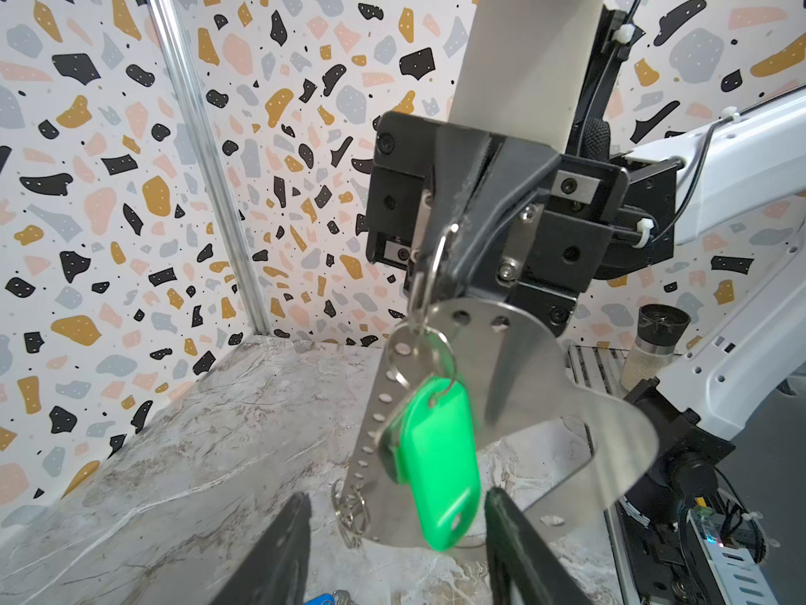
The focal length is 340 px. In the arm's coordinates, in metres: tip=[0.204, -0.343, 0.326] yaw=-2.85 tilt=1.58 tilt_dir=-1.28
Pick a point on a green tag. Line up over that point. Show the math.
Green tag: at (450, 475)
Where the gripper would land: (392, 514)
Gap right in the picture ~ 0.016 m
Gap up in the picture ~ -0.006 m (measured in the arm's xy plane; from this camera angle, the point appears above the landing spot)
Picture right, in the arm's axes = (cos(yaw), sin(yaw)) = (cos(-2.85), sin(-2.85)) = (-0.958, -0.287)
Picture up, in the arm's axes = (-sin(yaw), cos(yaw)) = (0.287, -0.958)
Move = gap right * picture right + gap up * picture up = 0.016 * (-0.958, -0.287) + (-0.006) * (0.287, -0.958) = (-0.017, 0.001) m
Target = tip + move = (0.204, -0.343) + (-0.017, 0.001) = (0.187, -0.342) m
Length of the move = sqrt((-0.017)**2 + 0.001**2) = 0.017 m
Lined up before moving (within 0.02 m)? 0.017 < 0.02, so yes
